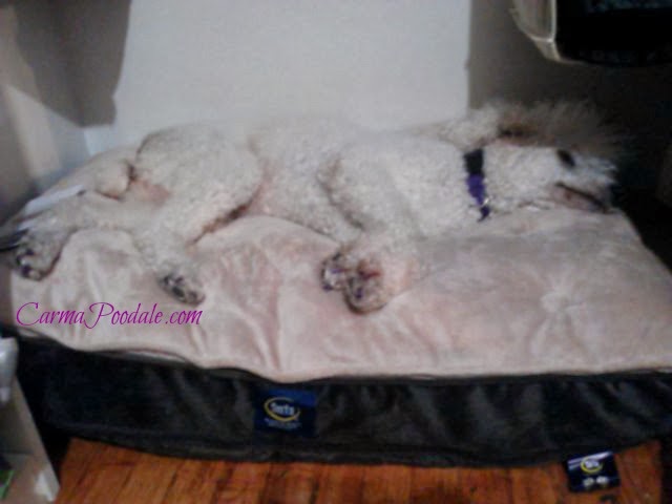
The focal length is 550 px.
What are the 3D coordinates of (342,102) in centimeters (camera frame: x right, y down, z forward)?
(2, -45, 167)

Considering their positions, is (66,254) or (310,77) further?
(310,77)

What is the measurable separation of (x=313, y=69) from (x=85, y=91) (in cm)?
72

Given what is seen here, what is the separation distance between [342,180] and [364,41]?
538mm

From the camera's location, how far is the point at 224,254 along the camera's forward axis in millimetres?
1171

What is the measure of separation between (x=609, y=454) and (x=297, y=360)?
636 mm

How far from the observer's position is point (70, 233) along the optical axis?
1.22 meters

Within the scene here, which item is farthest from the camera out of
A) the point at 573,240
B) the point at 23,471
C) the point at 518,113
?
the point at 518,113

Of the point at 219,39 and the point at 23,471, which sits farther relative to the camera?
the point at 219,39

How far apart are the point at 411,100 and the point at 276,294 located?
2.80ft

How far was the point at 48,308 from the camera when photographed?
42.1 inches

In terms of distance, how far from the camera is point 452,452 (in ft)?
3.59

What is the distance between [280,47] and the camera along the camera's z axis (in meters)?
1.60

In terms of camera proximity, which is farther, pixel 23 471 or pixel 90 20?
pixel 90 20

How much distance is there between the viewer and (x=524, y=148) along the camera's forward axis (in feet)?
4.41

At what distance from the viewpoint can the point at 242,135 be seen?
59.1 inches

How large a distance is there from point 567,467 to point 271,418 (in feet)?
1.93

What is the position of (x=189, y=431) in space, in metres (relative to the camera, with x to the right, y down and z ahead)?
(-0.29, 0.36, 1.09)

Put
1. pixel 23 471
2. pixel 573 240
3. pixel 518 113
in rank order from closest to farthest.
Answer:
pixel 23 471
pixel 573 240
pixel 518 113

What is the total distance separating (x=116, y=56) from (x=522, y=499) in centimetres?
158

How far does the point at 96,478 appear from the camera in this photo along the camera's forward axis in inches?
43.7

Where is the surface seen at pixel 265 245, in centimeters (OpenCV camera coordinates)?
(-15, -1, 118)

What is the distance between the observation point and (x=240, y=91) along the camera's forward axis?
167 centimetres
